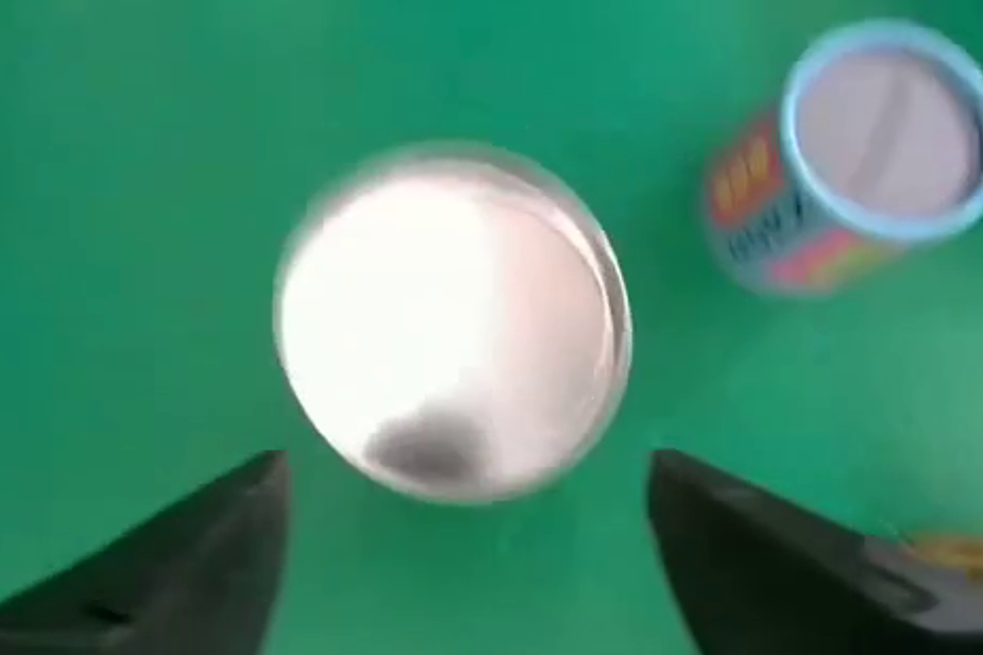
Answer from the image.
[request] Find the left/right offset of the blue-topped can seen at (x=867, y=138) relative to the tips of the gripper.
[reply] Close to 0.113 m right.
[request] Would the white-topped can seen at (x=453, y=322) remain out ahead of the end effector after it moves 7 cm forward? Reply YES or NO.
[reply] NO
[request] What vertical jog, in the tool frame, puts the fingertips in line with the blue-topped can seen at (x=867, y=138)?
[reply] The gripper should go 0.049 m up.
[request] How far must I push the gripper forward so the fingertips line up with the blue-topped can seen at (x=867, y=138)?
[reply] About 0.111 m.
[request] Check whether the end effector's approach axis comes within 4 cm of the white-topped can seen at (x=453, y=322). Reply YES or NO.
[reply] YES
